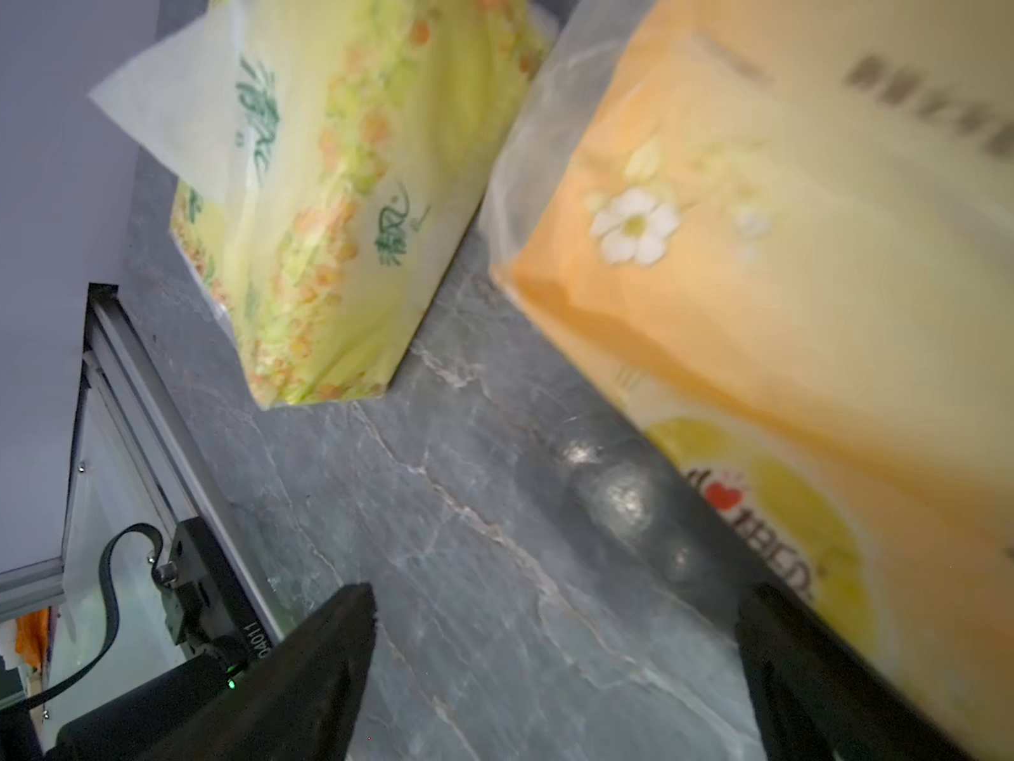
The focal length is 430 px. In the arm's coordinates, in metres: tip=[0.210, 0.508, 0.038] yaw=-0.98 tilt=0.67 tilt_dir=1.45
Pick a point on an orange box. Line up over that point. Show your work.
Orange box: at (829, 297)
Going straight down, the gripper lands at: (603, 563)
Offset right in the picture ≈ 0.049 m
Offset up in the picture ≈ 0.062 m
Picture right, in the arm's axes = (cos(yaw), sin(yaw)) = (cos(-0.98), sin(-0.98)) = (0.557, -0.830)
Picture up, in the arm's axes = (-sin(yaw), cos(yaw)) = (0.830, 0.557)
Move = offset right × picture right + offset up × picture up = 0.049 × (0.557, -0.830) + 0.062 × (0.830, 0.557) = (0.079, -0.006) m
New position = tip + move = (0.210, 0.508) + (0.079, -0.006) = (0.289, 0.502) m
Length of the move = √(0.079² + (-0.006)²) = 0.079 m
Lined up before moving (within 0.02 m)? 0.079 ≥ 0.02, so no
